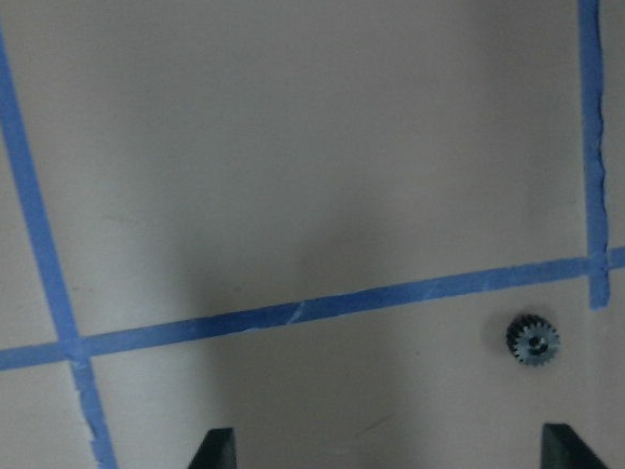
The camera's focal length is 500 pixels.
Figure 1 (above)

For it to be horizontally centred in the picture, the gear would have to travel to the left.
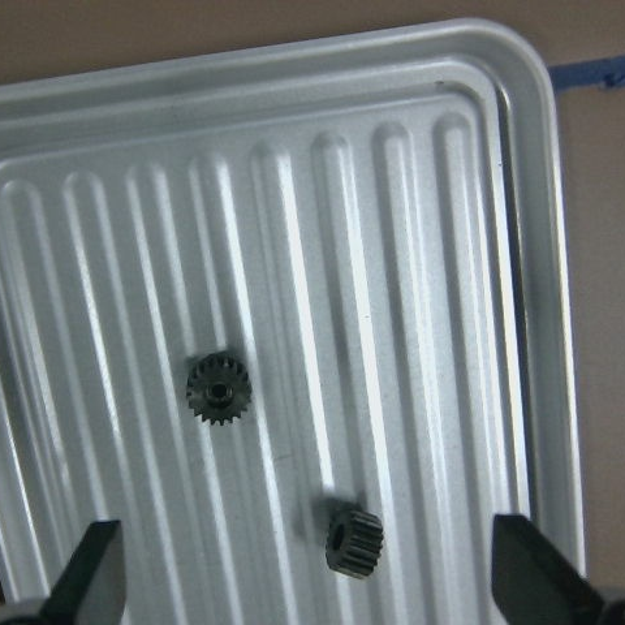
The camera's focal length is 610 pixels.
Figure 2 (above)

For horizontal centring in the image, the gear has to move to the right.
